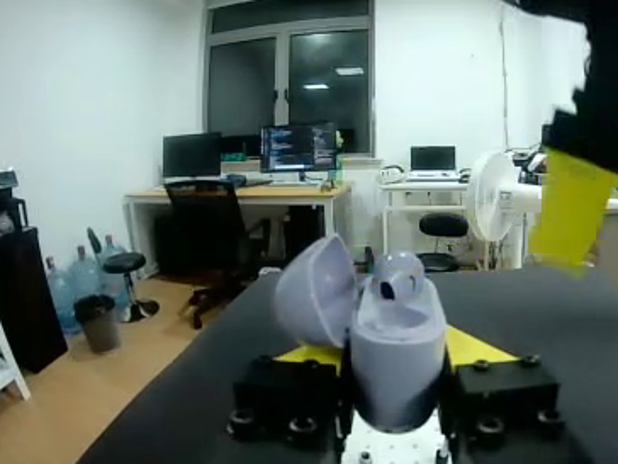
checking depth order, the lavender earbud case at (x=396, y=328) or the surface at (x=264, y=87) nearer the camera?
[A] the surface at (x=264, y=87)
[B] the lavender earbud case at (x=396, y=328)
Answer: [B] the lavender earbud case at (x=396, y=328)
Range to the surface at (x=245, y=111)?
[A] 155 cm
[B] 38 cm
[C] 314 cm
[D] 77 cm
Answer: [C] 314 cm
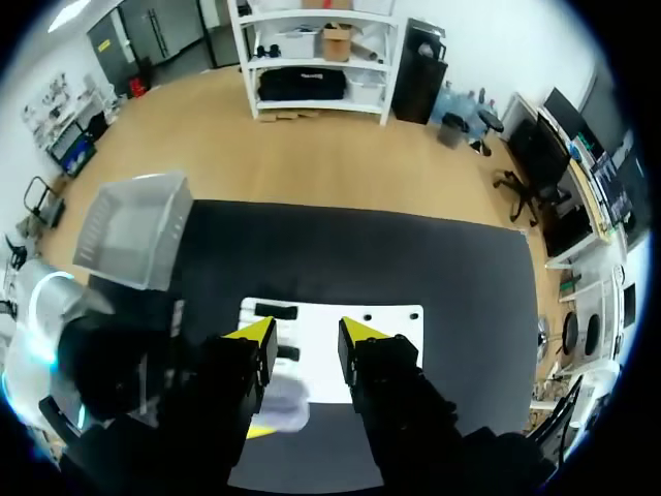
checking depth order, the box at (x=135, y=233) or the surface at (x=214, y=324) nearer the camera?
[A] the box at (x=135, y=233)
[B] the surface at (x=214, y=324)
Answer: [B] the surface at (x=214, y=324)
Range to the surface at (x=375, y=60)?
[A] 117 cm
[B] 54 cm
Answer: [A] 117 cm
